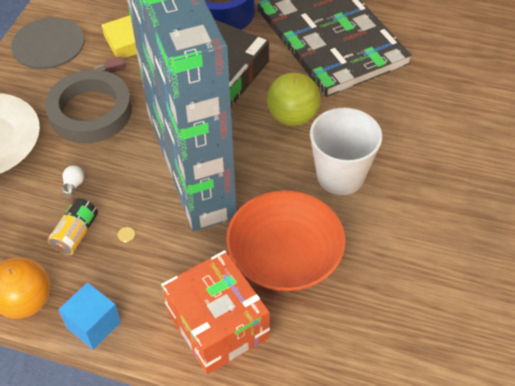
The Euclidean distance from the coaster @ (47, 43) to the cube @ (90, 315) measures forty-eight centimetres.
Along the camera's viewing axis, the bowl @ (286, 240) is ninety-one centimetres out.
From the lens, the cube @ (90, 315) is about eighty-two centimetres away.
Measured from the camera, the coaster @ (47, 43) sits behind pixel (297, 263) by twenty-three centimetres.
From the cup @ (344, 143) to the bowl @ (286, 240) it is fifteen centimetres.
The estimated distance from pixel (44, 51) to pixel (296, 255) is forty-nine centimetres.
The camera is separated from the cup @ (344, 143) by ninety-seven centimetres.
